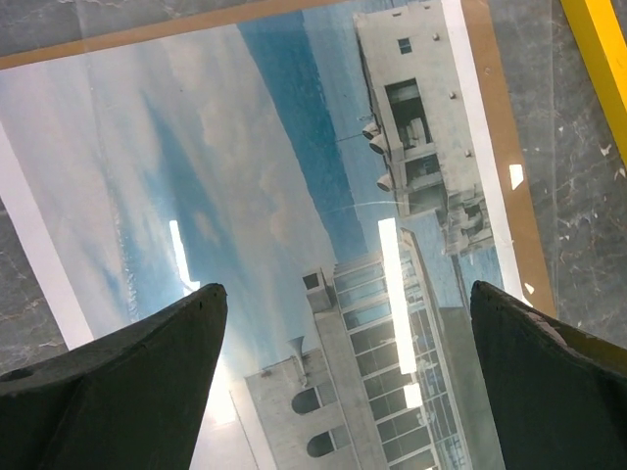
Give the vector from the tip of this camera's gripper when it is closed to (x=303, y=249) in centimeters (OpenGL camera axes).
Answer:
(-1.8, 1.0, -12.9)

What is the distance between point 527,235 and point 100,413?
30.6cm

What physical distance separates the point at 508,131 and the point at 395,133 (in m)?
0.088

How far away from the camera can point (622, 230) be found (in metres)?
0.326

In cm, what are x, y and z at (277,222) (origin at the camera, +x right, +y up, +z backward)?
(-2.2, 0.8, -27.2)

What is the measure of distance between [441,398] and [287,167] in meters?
0.201

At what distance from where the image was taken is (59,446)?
67 millimetres

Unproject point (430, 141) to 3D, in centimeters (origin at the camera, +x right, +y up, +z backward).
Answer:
(8.1, 6.4, -28.5)

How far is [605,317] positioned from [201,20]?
14.74 inches

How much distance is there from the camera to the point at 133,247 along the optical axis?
0.259m

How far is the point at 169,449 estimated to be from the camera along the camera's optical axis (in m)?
0.105

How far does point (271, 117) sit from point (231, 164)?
0.038 metres

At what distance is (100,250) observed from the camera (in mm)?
256

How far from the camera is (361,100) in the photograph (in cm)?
27.4

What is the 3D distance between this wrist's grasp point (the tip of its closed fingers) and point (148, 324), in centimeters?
6.7

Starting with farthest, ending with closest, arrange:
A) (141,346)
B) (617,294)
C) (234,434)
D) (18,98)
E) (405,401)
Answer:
(617,294) > (405,401) > (234,434) > (18,98) > (141,346)

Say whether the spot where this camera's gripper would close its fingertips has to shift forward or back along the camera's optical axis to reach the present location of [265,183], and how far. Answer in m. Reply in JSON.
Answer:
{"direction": "forward", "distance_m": 0.120}

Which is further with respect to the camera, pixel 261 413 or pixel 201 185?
pixel 261 413

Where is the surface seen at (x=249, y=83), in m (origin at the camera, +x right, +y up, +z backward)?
(-0.038, 0.092, -0.261)

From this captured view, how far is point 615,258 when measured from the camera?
327 millimetres

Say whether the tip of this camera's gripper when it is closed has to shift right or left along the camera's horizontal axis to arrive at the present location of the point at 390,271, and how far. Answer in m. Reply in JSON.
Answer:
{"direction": "right", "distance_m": 0.042}

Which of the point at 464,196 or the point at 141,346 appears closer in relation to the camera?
the point at 141,346

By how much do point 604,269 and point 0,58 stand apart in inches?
17.00

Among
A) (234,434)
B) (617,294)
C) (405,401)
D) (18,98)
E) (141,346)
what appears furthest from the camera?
(617,294)

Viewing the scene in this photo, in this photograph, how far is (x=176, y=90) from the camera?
0.837ft

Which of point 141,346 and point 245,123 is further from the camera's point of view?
point 245,123

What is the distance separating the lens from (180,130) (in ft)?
0.845
